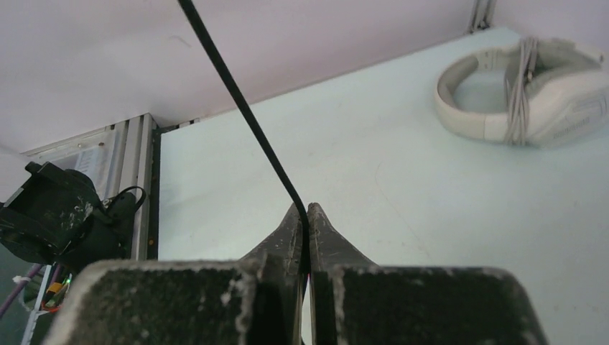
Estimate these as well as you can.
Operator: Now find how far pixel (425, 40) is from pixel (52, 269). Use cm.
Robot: 77.9
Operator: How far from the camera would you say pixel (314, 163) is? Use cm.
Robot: 45.5
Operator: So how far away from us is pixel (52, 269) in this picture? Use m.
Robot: 0.408
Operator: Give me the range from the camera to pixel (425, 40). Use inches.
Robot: 26.5
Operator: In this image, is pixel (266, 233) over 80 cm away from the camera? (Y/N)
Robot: N
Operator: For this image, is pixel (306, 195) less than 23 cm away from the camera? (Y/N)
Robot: N
